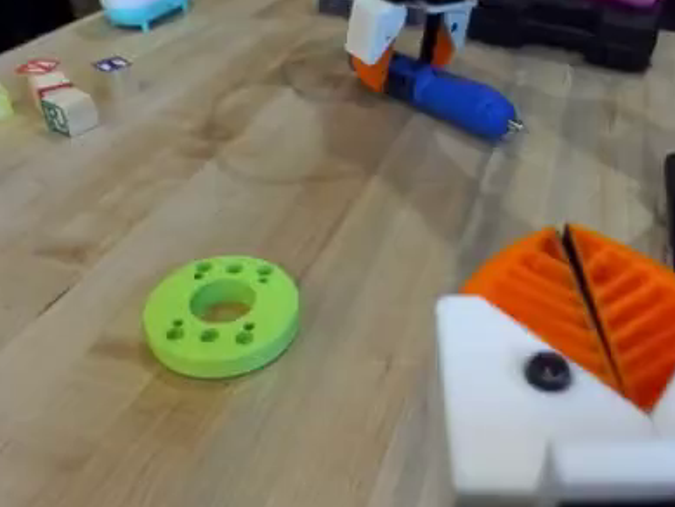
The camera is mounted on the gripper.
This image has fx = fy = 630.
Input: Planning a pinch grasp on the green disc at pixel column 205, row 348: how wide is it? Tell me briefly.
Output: 0.086 m or so.
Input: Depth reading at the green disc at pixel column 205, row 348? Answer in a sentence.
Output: I'd say 0.345 m.
